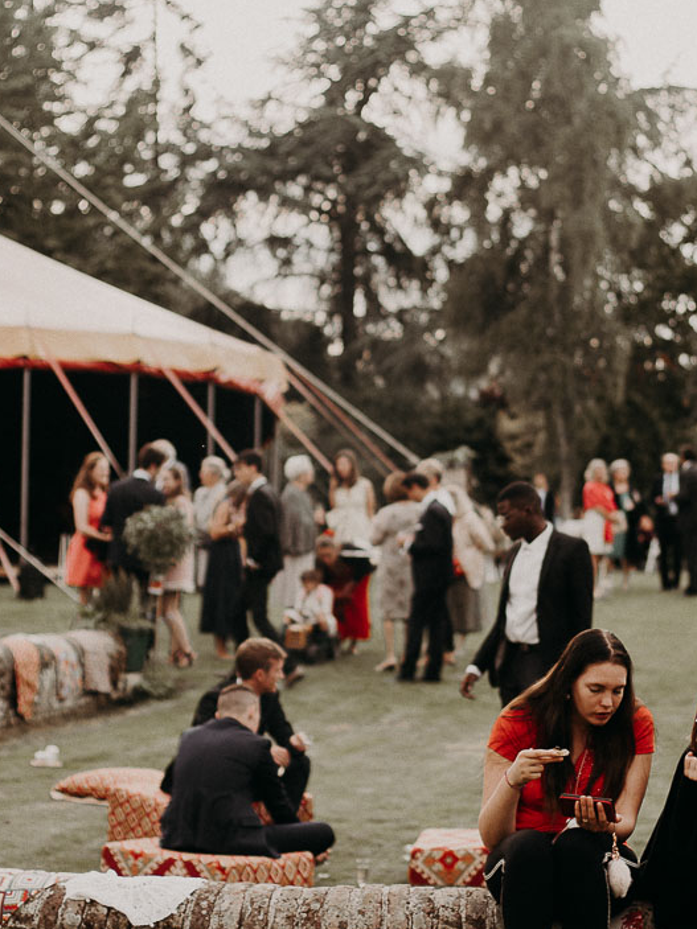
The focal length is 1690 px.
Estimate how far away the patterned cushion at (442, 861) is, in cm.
664.8
